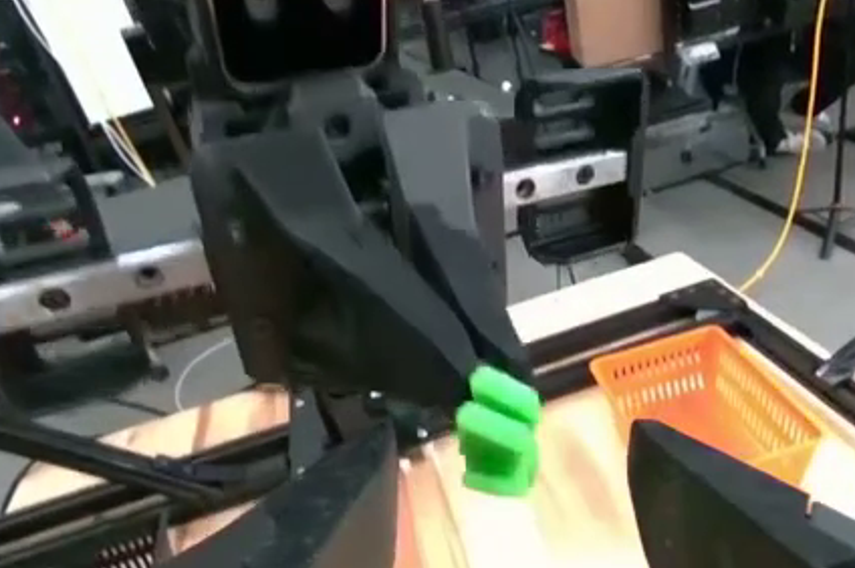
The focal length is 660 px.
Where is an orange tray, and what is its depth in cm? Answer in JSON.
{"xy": [684, 381], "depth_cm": 55.2}
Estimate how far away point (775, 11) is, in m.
2.01
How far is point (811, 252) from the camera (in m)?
2.32
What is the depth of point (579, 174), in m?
0.19
